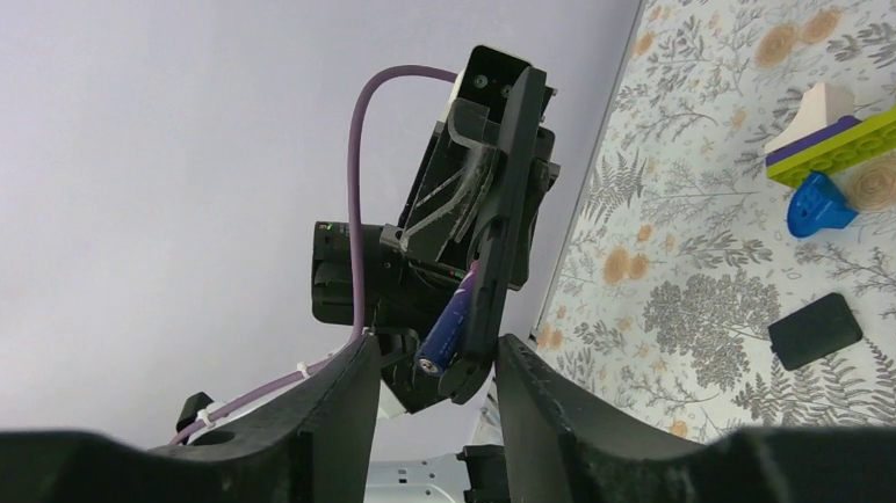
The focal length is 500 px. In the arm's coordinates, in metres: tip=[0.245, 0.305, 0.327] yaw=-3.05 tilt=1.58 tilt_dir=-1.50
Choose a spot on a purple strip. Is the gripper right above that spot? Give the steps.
Purple strip: pixel (846, 122)
Going straight down, the gripper lands at: (459, 350)
Gap right in the image ≈ 0.045 m
Gap up in the image ≈ 0.225 m
Image right, in the arm's axes = (cos(yaw), sin(yaw)) = (cos(-3.05), sin(-3.05)) = (-0.996, -0.091)
Image up, in the arm's axes = (-sin(yaw), cos(yaw)) = (0.091, -0.996)
Move = gap right · image right + gap up · image up = 0.045 · (-0.996, -0.091) + 0.225 · (0.091, -0.996) = (-0.024, -0.228) m
Goal = tip + move = (0.245, 0.305) + (-0.024, -0.228) = (0.221, 0.077) m
Distance to move = √((-0.024)² + (-0.228)²) = 0.229 m
Lined up (within 0.02 m)? 0.229 ≥ 0.02, so no
